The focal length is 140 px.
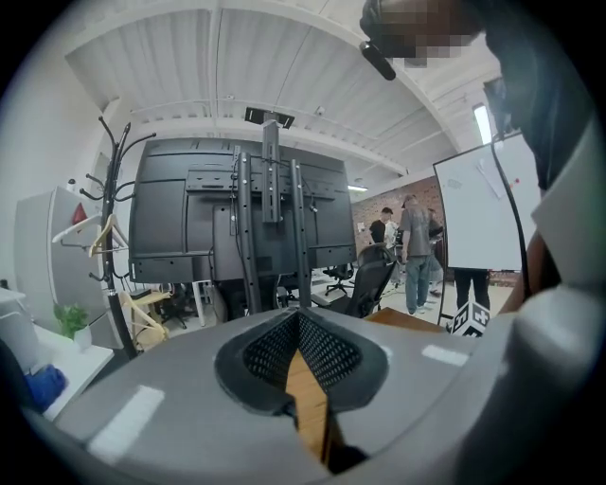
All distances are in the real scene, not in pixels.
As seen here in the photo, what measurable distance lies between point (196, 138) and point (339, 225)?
35.35 inches

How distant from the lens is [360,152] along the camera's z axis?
2367mm

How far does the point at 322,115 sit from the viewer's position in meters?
1.664

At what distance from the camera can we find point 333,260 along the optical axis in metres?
0.734

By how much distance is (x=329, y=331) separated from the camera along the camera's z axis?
0.077 metres

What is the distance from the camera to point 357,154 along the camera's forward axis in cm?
237.1

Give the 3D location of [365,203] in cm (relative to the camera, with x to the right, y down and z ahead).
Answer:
(205.4, -117.0, 416.6)

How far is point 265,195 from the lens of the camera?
0.549m

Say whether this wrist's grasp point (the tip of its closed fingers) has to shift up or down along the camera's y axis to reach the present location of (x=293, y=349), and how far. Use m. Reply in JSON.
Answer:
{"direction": "down", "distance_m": 0.035}

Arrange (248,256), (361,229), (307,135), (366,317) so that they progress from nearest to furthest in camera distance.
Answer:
(248,256), (366,317), (307,135), (361,229)

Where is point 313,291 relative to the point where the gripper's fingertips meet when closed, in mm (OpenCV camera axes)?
(278, 1027, 2808)

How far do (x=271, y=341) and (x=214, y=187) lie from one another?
564mm

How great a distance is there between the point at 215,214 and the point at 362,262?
0.892 meters

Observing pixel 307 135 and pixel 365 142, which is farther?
pixel 365 142

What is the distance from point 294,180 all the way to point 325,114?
1.950m

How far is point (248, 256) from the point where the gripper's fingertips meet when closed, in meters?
0.400

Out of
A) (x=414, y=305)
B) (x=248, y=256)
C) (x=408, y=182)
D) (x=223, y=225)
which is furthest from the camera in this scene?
(x=408, y=182)

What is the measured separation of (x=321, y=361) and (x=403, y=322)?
2.238 feet

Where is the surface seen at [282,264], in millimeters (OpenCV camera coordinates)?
(-77, 105, 608)

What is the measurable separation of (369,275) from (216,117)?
8.419ft

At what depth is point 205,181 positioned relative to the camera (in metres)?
0.461

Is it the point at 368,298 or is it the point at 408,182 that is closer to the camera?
the point at 368,298

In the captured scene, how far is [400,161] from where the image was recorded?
2.725 meters

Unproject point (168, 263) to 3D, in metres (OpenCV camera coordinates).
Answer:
(-0.512, 0.091, 0.433)

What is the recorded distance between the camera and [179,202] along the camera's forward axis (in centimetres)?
48.3

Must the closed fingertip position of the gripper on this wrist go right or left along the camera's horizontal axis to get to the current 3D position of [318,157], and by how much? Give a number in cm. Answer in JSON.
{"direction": "right", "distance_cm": 10.3}
